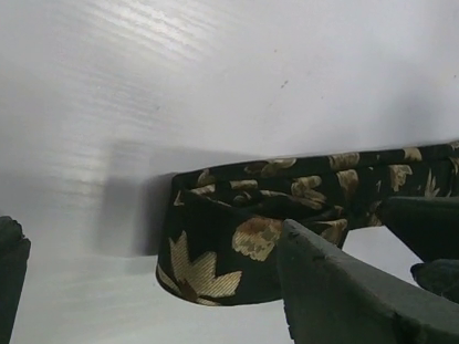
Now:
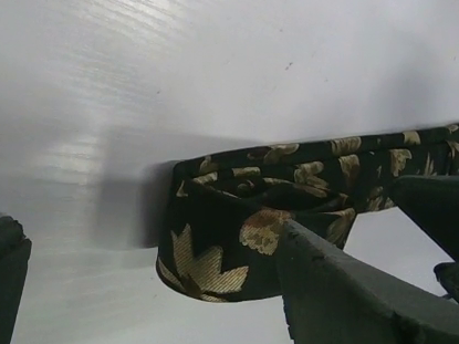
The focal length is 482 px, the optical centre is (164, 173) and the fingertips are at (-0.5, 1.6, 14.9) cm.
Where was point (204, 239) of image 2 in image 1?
[199, 245]
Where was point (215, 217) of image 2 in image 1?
[209, 224]
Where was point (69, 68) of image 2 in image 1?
[72, 85]
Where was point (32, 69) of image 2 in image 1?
[38, 86]
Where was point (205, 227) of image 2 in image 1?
[199, 234]
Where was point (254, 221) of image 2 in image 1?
[246, 229]
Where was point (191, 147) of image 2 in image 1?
[190, 160]
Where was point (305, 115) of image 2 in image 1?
[303, 131]
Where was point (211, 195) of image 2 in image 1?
[206, 204]
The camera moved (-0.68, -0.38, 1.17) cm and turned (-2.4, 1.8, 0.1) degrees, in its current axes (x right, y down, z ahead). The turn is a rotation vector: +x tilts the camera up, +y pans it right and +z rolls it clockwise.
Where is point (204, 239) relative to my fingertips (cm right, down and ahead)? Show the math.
In image 1: (199, 245)
Lens distortion: small
With the camera's turn undone = (199, 245) rotated by (2.4, -1.8, -0.1) degrees = (184, 224)
Disparity in x = 184 − 204 = -20 px
Pixels from centre = 184 − 164 = 20 px
Depth = (focal length × move right − pixels from centre × move ahead) / disparity = (482 × (-0.68) − 20 × 1.17) / (-20) = (-327.76 − 23.4) / (-20) = -351.16 / (-20) = 17.6 cm
Right of the camera = (x − centre x) × depth / focal length = (204 − 164) × 17.6 / 482 = 1.5 cm
Down from the camera = (y − centre y) × depth / focal length = (239 − 173) × 17.6 / 482 = 2.4 cm
From the fingertips = (right, down, depth) − fingertips = (1.5, 2.4, 17.6) − (-0.5, 1.6, 14.9) = (2.0, 0.8, 2.7) cm
Between the fingers? no
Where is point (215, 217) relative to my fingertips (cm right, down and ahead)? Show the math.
In image 1: (209, 224)
Lens distortion: small
With the camera's turn undone = (209, 224) rotated by (2.4, -1.8, -0.1) degrees = (194, 203)
Disparity in x = 194 − 215 = -21 px
Pixels from centre = 194 − 164 = 30 px
Depth = (focal length × move right − pixels from centre × move ahead) / disparity = (482 × (-0.68) − 30 × 1.17) / (-21) = (-327.76 − 35.1) / (-21) = -362.86 / (-21) = 17.3 cm
Right of the camera = (x − centre x) × depth / focal length = (215 − 164) × 17.3 / 482 = 1.8 cm
Down from the camera = (y − centre y) × depth / focal length = (217 − 173) × 17.3 / 482 = 1.6 cm
From the fingertips = (right, down, depth) − fingertips = (1.8, 1.6, 17.3) − (-0.5, 1.6, 14.9) = (2.3, 0.0, 2.4) cm
Between the fingers? no
